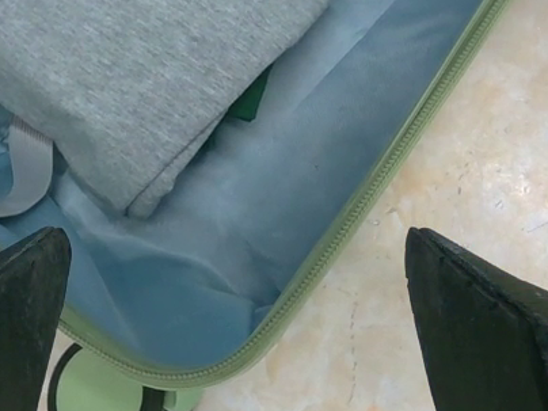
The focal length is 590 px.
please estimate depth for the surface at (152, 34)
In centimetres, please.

approximately 25.5 centimetres

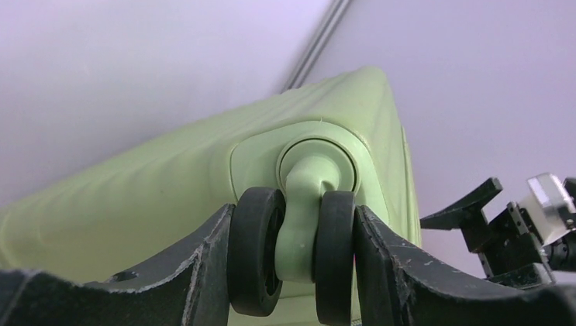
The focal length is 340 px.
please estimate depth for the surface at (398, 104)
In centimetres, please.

approximately 79.3 centimetres

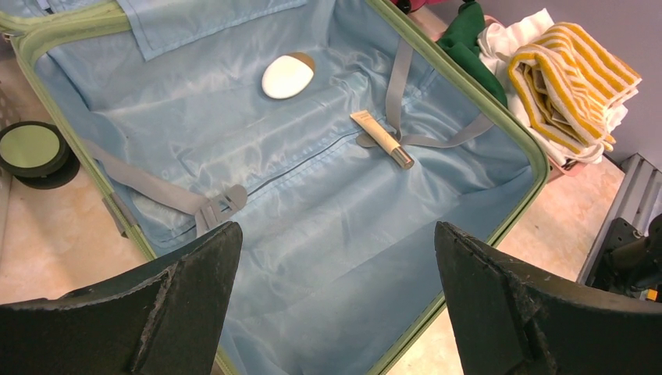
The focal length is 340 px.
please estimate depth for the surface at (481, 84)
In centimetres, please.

approximately 48.0 centimetres

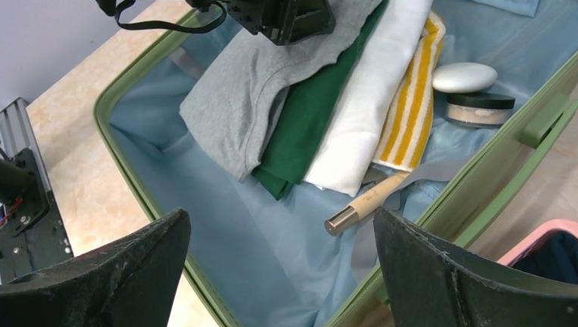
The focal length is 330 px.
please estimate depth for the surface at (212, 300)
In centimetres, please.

approximately 24.7 centimetres

